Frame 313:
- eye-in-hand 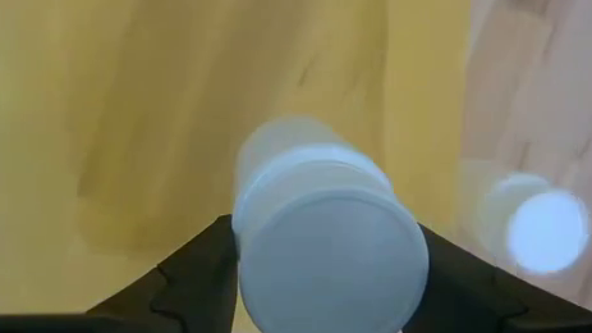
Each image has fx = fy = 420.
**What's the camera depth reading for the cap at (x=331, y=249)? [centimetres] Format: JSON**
{"value_cm": 7.8}

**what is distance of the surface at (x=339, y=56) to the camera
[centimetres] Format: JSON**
{"value_cm": 22.2}

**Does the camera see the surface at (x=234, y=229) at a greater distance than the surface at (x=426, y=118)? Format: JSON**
{"value": false}

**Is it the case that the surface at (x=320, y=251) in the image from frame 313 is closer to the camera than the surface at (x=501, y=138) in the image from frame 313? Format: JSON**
{"value": true}

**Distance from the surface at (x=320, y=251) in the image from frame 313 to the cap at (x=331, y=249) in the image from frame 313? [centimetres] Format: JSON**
{"value_cm": 0.2}

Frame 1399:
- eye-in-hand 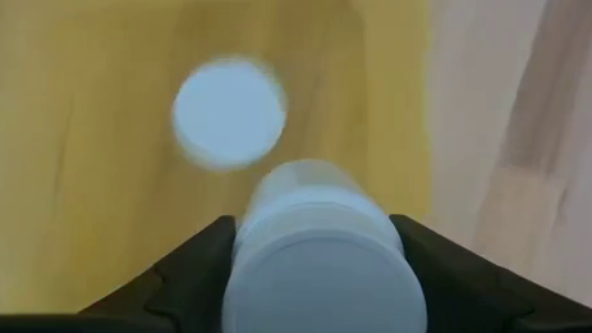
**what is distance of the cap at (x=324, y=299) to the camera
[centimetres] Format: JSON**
{"value_cm": 7.4}

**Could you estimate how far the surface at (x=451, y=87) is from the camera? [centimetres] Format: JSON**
{"value_cm": 21.0}

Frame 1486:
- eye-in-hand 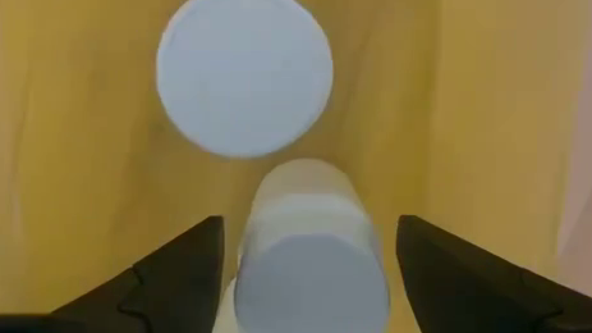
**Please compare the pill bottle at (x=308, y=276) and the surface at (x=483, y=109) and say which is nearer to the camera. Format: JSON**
{"value": "pill bottle at (x=308, y=276)"}

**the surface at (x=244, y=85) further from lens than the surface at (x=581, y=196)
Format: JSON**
{"value": false}

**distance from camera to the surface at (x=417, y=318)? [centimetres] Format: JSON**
{"value_cm": 9.6}

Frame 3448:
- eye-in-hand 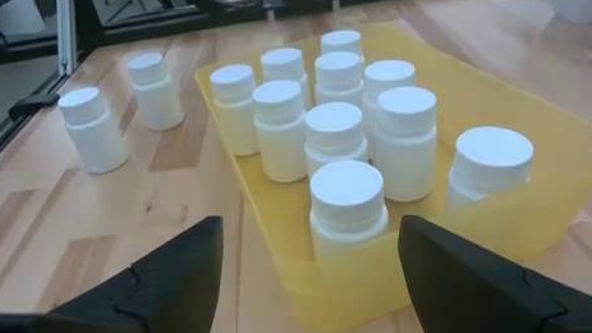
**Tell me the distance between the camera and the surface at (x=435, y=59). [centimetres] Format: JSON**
{"value_cm": 34.0}

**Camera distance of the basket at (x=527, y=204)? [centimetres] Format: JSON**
{"value_cm": 20.6}

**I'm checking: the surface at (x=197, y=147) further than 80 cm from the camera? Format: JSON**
{"value": false}

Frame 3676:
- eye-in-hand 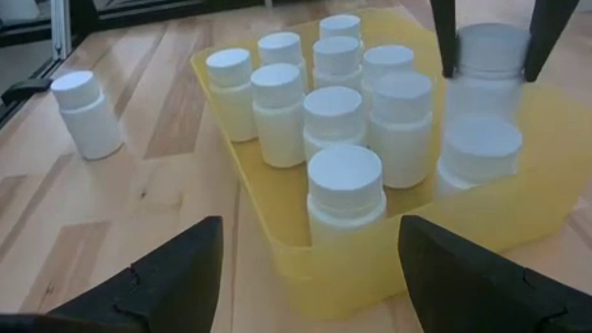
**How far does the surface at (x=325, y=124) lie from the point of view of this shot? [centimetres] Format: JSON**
{"value_cm": 24.7}

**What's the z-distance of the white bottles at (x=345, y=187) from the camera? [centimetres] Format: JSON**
{"value_cm": 19.1}

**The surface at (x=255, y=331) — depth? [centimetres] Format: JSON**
{"value_cm": 21.9}

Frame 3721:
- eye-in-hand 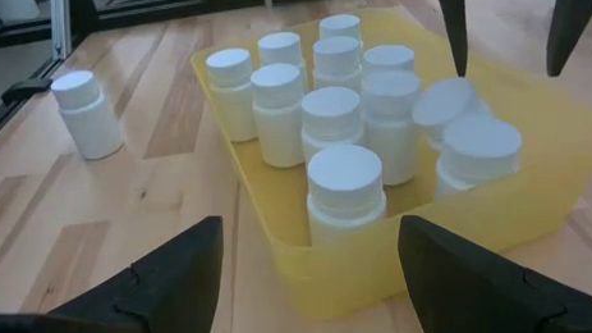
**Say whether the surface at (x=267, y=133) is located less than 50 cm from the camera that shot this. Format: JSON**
{"value": true}

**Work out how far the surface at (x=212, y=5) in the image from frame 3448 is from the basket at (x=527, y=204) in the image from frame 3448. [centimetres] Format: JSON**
{"value_cm": 61.8}

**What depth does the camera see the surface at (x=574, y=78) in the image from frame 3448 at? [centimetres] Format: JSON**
{"value_cm": 40.2}

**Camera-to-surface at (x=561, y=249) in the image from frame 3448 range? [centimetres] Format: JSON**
{"value_cm": 24.9}

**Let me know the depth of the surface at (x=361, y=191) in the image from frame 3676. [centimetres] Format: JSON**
{"value_cm": 19.1}

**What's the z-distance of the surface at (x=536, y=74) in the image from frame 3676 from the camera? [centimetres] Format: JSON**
{"value_cm": 21.4}

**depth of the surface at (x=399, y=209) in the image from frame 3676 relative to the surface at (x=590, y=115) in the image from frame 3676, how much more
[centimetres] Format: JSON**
{"value_cm": 4.9}

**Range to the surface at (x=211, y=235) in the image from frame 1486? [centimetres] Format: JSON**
{"value_cm": 9.0}

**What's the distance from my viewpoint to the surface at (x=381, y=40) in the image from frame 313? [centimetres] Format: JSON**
{"value_cm": 22.3}

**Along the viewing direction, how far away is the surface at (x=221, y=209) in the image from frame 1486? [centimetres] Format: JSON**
{"value_cm": 16.6}

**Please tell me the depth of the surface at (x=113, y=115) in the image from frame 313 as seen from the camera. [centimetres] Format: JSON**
{"value_cm": 21.3}

